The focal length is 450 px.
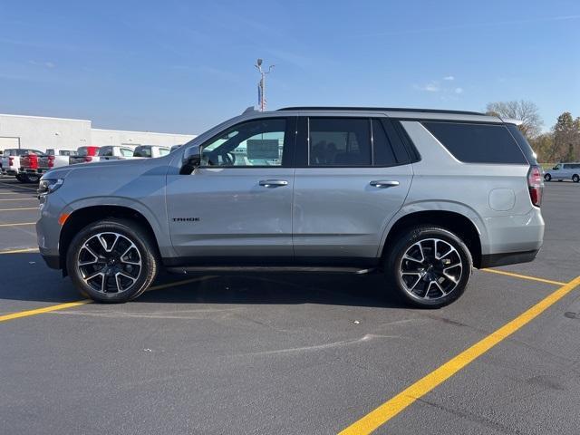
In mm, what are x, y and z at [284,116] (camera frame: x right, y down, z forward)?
(-62, -1057, 4719)

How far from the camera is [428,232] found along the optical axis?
4.59m

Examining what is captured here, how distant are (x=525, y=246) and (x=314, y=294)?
2.31 m

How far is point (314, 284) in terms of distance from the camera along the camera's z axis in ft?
18.6

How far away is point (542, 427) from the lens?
8.81 feet

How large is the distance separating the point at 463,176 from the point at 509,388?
85.0 inches

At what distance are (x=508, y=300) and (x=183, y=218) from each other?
372cm

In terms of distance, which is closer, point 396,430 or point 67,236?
point 396,430

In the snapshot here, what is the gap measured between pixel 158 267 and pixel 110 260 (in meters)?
0.50

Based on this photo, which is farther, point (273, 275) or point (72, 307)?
point (273, 275)

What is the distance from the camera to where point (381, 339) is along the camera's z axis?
3982 mm

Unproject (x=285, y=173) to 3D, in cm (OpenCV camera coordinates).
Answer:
(-4, -44, 454)

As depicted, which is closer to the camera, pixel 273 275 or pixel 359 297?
pixel 359 297

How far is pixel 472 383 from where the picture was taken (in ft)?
10.5

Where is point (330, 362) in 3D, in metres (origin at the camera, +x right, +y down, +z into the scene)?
(0.31, 1.13, 3.50)

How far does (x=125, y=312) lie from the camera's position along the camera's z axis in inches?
180

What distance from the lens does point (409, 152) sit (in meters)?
4.65

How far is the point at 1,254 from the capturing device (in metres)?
7.06

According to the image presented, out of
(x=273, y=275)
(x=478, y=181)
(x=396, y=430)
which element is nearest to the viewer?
(x=396, y=430)

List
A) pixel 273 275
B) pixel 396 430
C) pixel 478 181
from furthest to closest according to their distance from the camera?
pixel 273 275 > pixel 478 181 > pixel 396 430

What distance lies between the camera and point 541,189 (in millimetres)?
4691

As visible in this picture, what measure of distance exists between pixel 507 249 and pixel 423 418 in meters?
2.55

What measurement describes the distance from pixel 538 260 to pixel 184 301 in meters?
5.57
